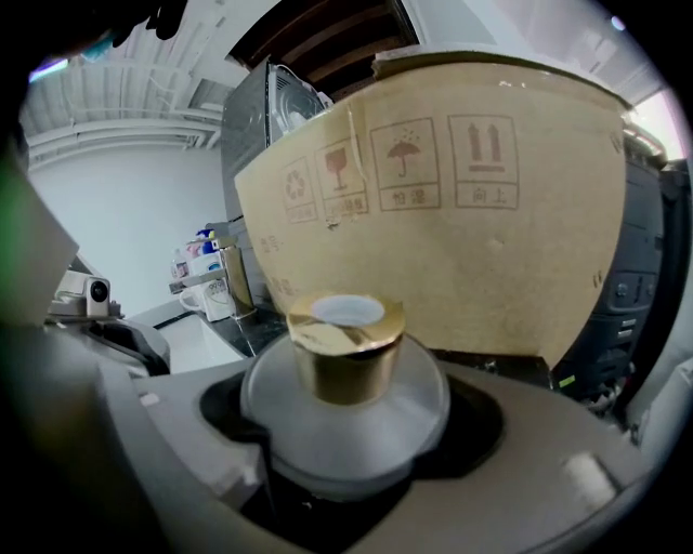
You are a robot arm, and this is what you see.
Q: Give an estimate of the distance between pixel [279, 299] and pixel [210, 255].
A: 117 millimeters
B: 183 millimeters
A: B: 183 millimeters
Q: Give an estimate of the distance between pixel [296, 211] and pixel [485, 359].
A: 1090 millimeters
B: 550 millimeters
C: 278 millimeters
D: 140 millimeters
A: C: 278 millimeters
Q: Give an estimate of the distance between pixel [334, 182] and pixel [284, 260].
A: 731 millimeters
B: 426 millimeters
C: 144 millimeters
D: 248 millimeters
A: C: 144 millimeters
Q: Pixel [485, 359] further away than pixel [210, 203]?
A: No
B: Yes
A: A: No
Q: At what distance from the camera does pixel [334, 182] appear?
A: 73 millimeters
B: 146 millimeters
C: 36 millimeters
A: B: 146 millimeters
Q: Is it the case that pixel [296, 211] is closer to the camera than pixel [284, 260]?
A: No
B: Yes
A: B: Yes
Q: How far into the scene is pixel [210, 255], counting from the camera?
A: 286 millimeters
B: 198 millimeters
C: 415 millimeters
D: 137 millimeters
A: A: 286 millimeters
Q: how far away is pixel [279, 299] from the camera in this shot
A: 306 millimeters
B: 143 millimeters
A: A: 306 millimeters
